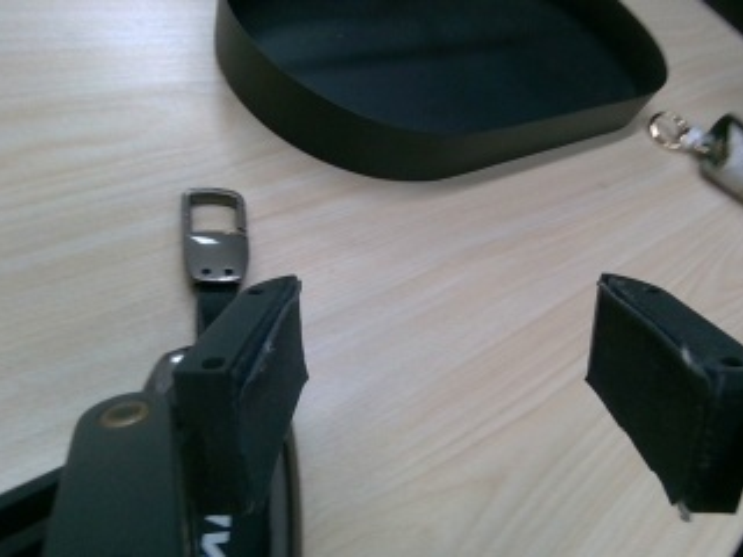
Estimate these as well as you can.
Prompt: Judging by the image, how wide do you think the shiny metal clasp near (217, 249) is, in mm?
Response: 20 millimetres.

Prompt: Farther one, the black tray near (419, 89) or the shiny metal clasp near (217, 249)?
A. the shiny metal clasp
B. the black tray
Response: B

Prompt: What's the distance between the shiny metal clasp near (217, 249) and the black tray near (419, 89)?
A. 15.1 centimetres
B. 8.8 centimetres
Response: A

